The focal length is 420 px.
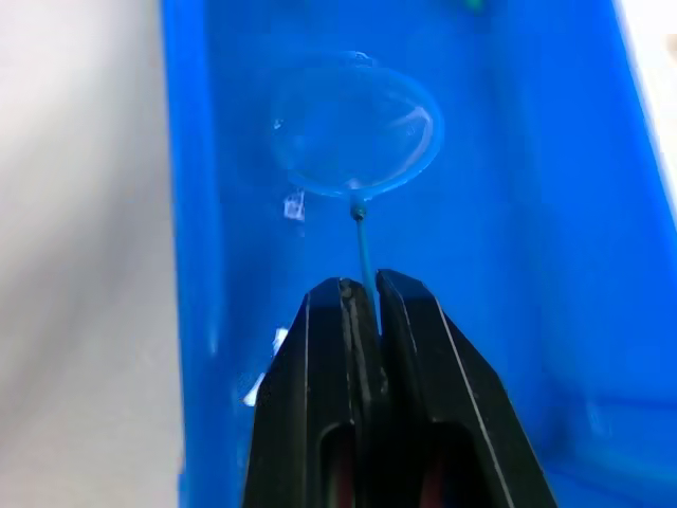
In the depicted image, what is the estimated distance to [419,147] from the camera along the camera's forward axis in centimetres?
16.8

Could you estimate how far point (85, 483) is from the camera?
12.9 cm

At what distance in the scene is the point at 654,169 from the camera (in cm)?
14.1

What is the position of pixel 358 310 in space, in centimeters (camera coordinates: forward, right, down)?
(7.3, 0.3, 1.0)

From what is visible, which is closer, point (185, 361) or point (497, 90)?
point (185, 361)

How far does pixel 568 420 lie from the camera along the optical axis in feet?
0.549

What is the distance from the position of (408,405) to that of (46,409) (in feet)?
0.419

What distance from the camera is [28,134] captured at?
0.500ft

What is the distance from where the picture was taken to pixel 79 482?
129 mm

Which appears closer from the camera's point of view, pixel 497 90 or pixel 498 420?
pixel 498 420

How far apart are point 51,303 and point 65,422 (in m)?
0.039

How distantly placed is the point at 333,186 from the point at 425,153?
0.043 meters

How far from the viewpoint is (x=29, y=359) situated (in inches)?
5.21

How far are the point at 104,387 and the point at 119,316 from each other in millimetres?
24

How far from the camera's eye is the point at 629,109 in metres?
0.146

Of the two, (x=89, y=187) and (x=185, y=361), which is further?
(x=89, y=187)

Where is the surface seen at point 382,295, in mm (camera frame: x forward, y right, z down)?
(79, 8, 8)

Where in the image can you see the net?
(354, 127)
